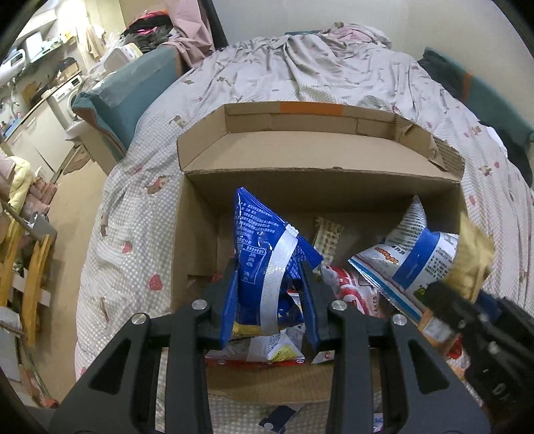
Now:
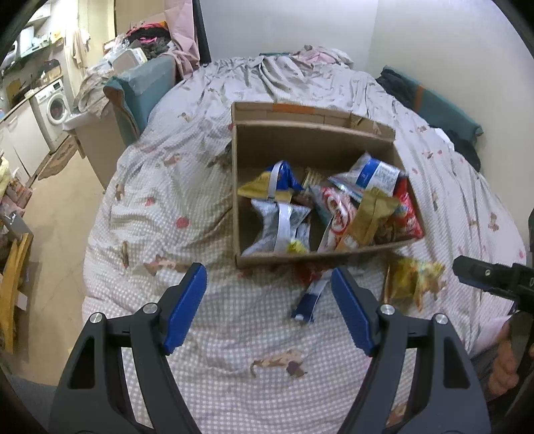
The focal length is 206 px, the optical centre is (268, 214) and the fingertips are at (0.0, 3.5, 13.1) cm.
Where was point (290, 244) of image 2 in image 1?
[269, 359]
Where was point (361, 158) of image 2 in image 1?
[407, 219]
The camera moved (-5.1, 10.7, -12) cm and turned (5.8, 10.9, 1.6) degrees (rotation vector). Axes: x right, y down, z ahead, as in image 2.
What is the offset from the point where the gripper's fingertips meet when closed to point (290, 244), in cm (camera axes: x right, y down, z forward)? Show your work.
Match in image 1: (269, 359)
Lens distortion: too large to triangulate
Depth by eye ≈ 25.6 cm
Right of the camera = (x - centre x) × depth / focal length = (290 - 268) × 25.6 / 206 = 2.7 cm
Down from the camera = (y - centre y) × depth / focal length = (244 - 214) × 25.6 / 206 = 3.7 cm
From the fingertips = (right, down, depth) - fingertips = (2.7, 3.7, 25.6) - (0.0, 3.5, 13.1) = (2.7, 0.2, 12.5) cm
Between the fingers? no
